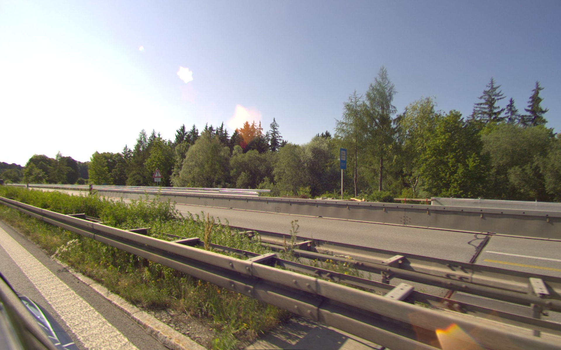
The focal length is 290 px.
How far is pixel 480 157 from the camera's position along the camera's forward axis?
16.6 meters

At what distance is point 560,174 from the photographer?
22.9 m

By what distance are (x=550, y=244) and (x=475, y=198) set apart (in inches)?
320

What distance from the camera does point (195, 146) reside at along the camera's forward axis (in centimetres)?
6467

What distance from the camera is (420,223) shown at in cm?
992

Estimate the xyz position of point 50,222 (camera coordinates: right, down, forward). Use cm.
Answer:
(-735, 152, 949)

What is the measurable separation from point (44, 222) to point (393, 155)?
18.4 meters

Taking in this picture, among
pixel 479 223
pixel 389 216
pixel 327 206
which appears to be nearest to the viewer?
pixel 479 223

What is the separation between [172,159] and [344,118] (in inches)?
1164

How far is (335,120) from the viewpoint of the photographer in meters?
22.2

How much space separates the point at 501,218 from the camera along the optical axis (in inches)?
336

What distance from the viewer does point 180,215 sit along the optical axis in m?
14.0

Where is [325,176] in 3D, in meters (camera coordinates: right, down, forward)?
(6.95, 0.31, 40.96)

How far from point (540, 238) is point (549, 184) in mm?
25793

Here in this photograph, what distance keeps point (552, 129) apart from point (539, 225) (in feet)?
105

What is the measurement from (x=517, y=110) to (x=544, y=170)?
32748 mm

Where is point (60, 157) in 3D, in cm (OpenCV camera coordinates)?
(-5791, -435, 7843)

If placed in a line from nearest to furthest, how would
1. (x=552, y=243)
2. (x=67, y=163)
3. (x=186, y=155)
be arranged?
(x=552, y=243) < (x=186, y=155) < (x=67, y=163)

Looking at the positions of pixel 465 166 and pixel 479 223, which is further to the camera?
pixel 465 166

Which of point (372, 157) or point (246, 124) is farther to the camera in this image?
point (246, 124)

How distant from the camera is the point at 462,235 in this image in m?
8.49

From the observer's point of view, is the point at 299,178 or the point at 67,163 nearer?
the point at 299,178

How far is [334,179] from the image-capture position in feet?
130
